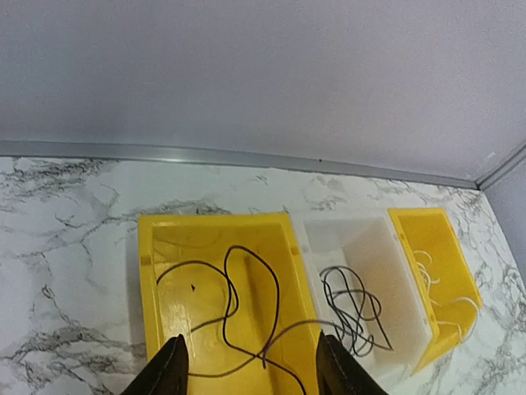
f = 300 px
After exchanging the two side halves of this picture, would the right half contain the yellow bin at x=425, y=230? -> No.
Of right or left, which half of the picture lacks the yellow bin at x=425, y=230? -> Left.
Placing a thin print of this photo face up on a lightbox and looking down, which side would the white bin at x=359, y=241 appear on: left or right? -> Right.
